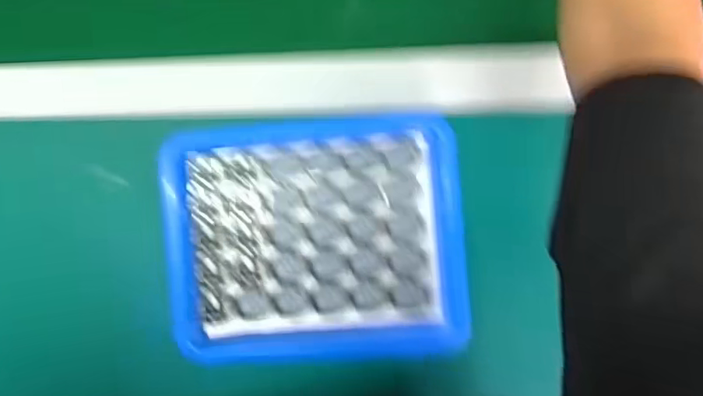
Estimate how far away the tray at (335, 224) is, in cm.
45.0
